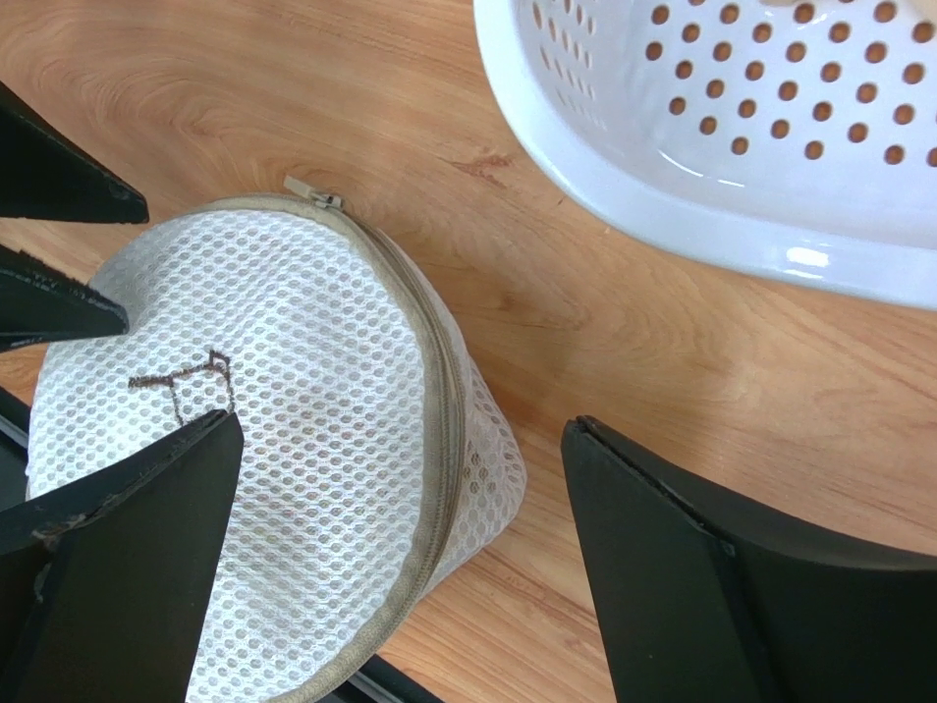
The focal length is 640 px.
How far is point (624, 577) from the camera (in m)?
0.106
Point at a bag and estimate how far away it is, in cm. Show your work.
Pixel: (293, 327)
Endpoints: (123, 250), (404, 618)
Span in the image = sqrt((404 - 123)^2 + (618 - 250)^2) = 463 px
Real span: about 15.3 cm
Depth = focal length * real span / span in the image = 640 * 15.3 / 463 = 21.1 cm
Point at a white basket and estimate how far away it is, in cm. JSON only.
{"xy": [790, 138], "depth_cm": 20.1}
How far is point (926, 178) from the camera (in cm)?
18.8
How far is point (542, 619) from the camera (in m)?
0.243
